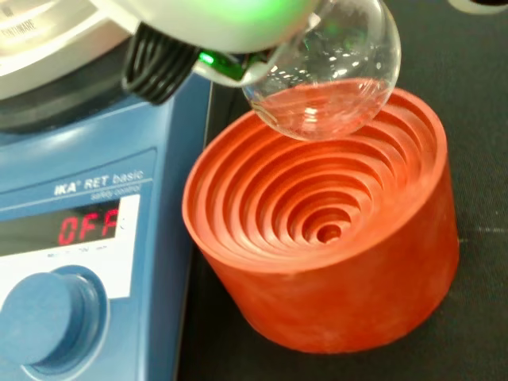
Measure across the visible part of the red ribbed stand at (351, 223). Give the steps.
Real size: about 8.7 cm
Opposite edges: (200, 248), (453, 207)
Apparent size = sqrt((453 - 200)^2 + (248 - 207)^2) = 256 px
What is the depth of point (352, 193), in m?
0.191
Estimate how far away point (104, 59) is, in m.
0.225
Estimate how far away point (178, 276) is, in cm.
18.4
